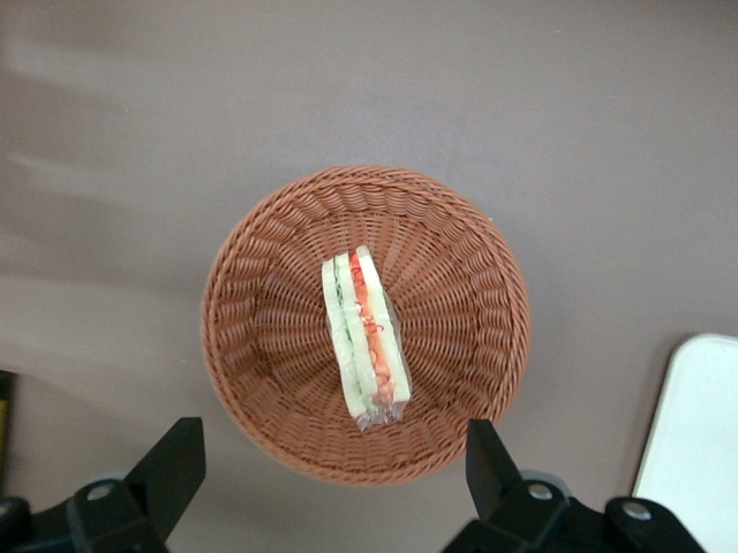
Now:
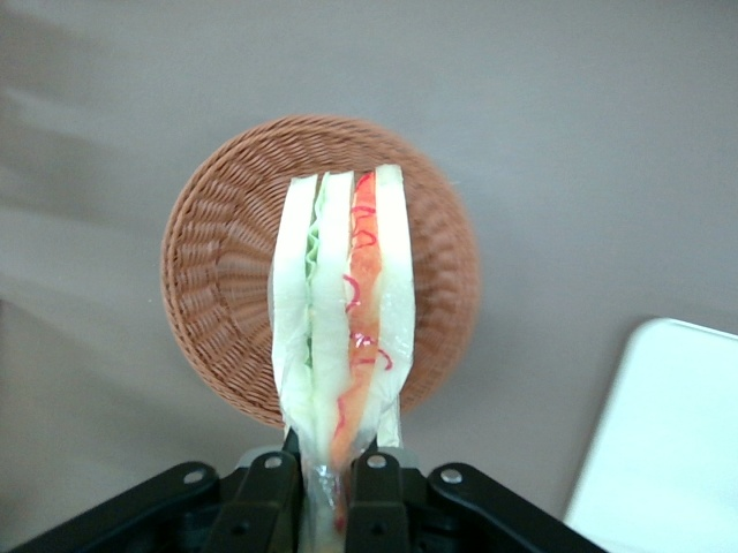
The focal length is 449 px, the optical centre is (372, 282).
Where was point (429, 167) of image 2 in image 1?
[475, 211]
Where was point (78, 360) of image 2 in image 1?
[110, 428]
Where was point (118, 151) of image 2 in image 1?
[138, 210]
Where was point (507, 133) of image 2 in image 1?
[538, 165]
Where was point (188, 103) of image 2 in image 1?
[210, 156]
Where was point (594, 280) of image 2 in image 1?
[631, 302]
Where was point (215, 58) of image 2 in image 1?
[235, 108]
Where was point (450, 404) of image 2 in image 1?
hidden
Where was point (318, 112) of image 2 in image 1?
[347, 157]
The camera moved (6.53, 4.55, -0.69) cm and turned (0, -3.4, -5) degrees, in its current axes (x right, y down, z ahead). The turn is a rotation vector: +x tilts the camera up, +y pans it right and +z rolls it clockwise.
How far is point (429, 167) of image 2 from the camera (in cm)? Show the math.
Match in image 1: (475, 211)
Lens distortion: small
With the camera's turn undone = (475, 211) rotated by (0, 3.4, 5) degrees = (509, 220)
Disparity in x = 509 - 429 = 80 px
Pixels from centre = 509 - 372 = 137 px
Depth = (focal length * move right - pixels from centre * move ahead) / disparity = (449 * 6.53 - 137 * (-0.69)) / 80 = (2931.97 - (-94.53)) / 80 = 3026.5 / 80 = 37.8 cm
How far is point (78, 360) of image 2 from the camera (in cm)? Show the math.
Match in image 1: (110, 428)
Lens distortion: small
With the camera's turn undone = (110, 428) rotated by (0, 3.4, 5) degrees = (133, 402)
Disparity in x = 133 - 78 = 55 px
Pixels from centre = 133 - 372 = -239 px
Depth = (focal length * move right - pixels from centre * move ahead) / disparity = (449 * 6.53 - (-239) * (-0.69)) / 55 = (2931.97 - 164.91) / 55 = 2767.06 / 55 = 50.3 cm
